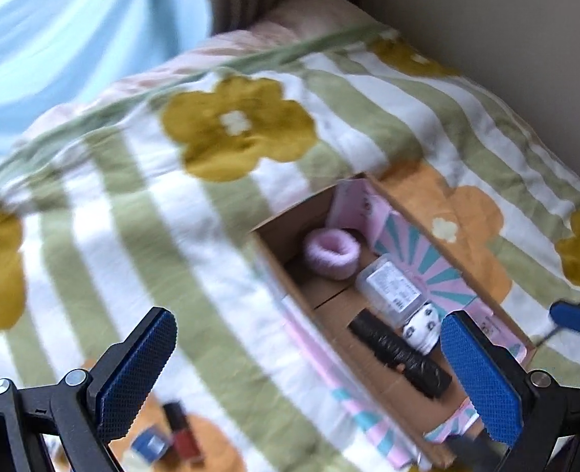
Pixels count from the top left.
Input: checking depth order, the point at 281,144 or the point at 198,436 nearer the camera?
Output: the point at 198,436
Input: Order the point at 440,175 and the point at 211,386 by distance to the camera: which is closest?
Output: the point at 211,386
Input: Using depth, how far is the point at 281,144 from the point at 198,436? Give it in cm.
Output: 43.8 centimeters
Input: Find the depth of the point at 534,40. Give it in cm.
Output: 49.3 centimeters
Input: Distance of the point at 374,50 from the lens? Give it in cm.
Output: 69.5 centimeters
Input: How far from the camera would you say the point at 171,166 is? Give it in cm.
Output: 48.9 centimeters
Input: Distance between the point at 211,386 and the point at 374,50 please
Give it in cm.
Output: 80.5 centimeters
